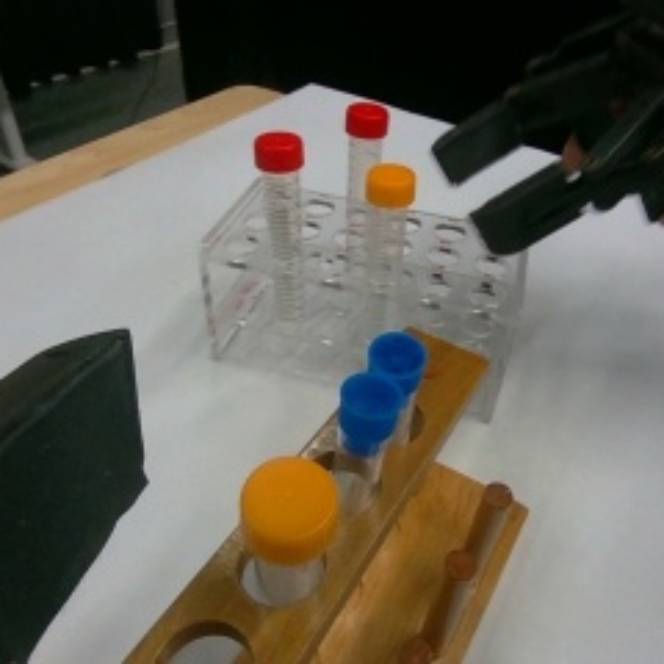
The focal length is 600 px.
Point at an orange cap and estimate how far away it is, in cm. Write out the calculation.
Position in the image: (291, 491)
Opposite edges: (290, 457), (290, 563)
Size in pixels = 563 - 457 = 106 px
Physical size ≈ 2.2 cm
Distance from the camera = focal length · physical size / size in pixels = 600 · 2.2 / 106 = 12.5 cm
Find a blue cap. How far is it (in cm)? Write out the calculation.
Position in the image: (369, 394)
Opposite edges: (370, 374), (370, 455)
Size in pixels = 455 - 374 = 81 px
Physical size ≈ 2.1 cm
Distance from the camera = focal length · physical size / size in pixels = 600 · 2.1 / 81 = 15.6 cm
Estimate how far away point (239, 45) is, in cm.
135.9
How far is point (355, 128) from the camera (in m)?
0.285
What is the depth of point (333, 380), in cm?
32.2
